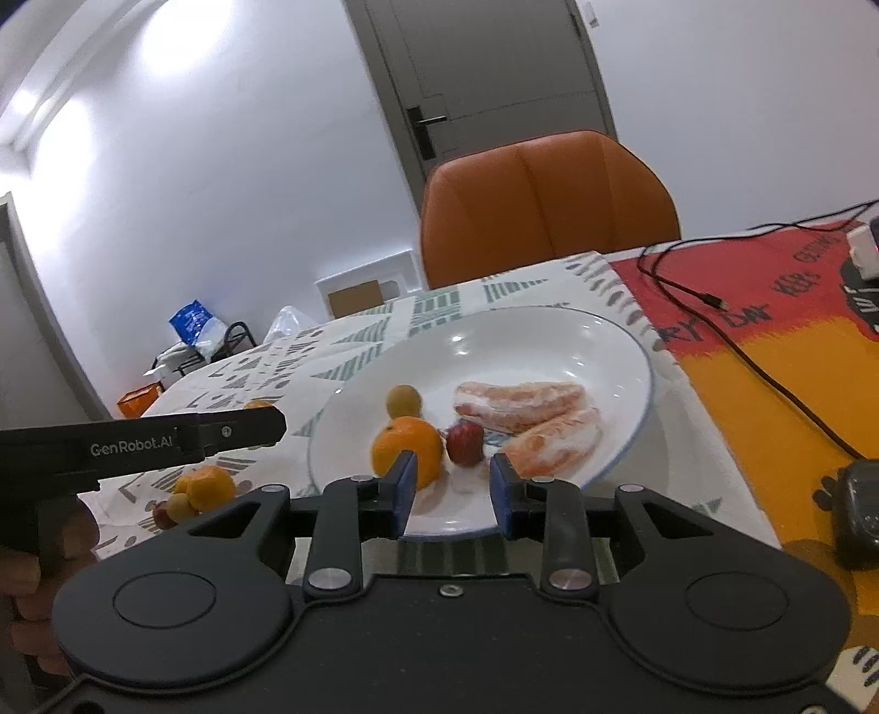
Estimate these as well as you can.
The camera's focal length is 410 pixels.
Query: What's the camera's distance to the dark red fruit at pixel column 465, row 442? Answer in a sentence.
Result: The dark red fruit at pixel column 465, row 442 lies at roughly 0.224 m from the camera.
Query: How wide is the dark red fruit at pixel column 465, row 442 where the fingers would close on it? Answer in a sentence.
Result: Width-wise, the dark red fruit at pixel column 465, row 442 comes in at 0.021 m.
